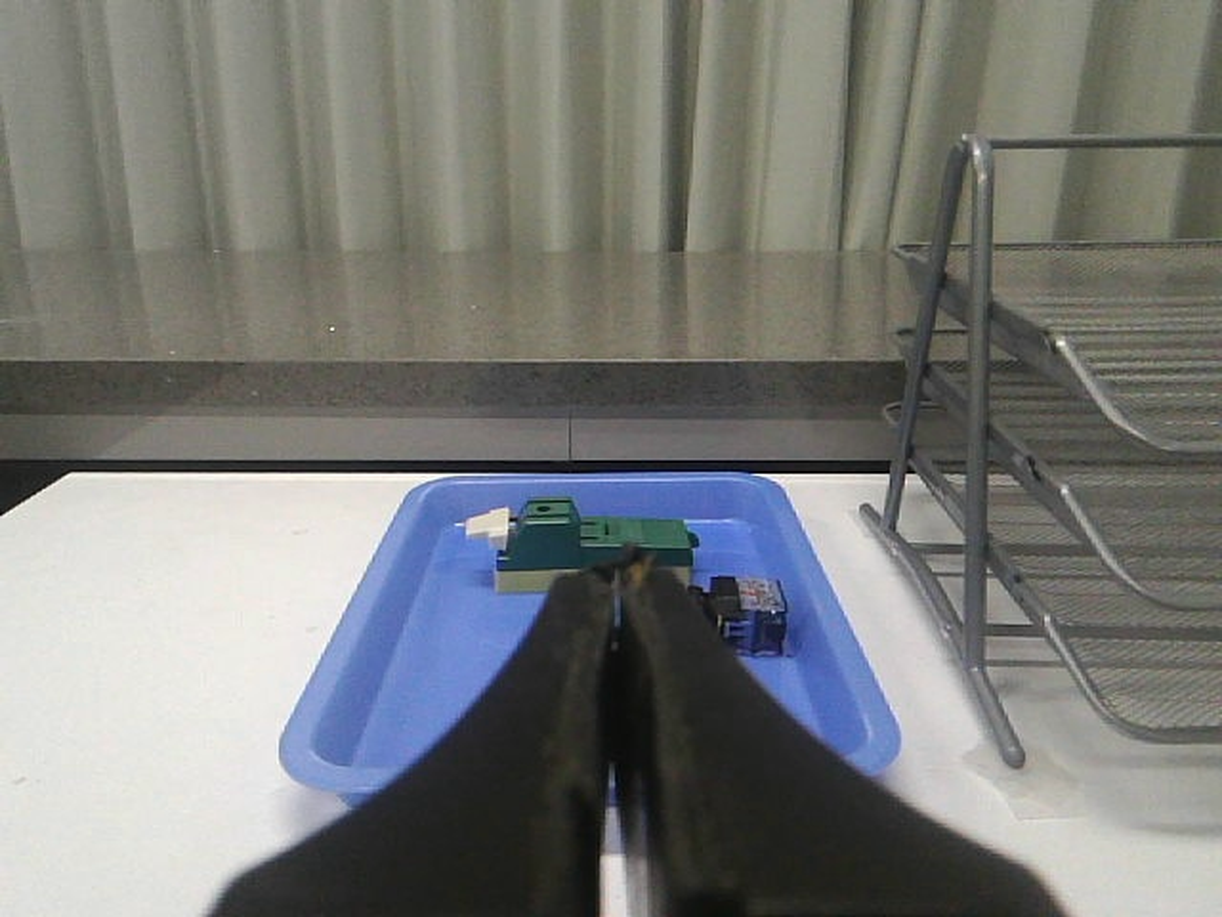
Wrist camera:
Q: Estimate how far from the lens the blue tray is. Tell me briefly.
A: Approximately 528 mm.
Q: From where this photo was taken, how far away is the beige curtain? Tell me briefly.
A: Its depth is about 1248 mm.
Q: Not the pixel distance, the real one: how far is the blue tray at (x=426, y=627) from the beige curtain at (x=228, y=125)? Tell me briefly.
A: I get 967 mm.
